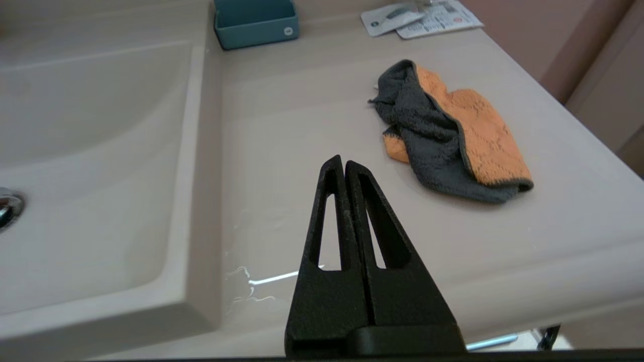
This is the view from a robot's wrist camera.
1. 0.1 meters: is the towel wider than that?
Yes
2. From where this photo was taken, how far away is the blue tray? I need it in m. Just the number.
0.488
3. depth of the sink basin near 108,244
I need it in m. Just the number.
0.337
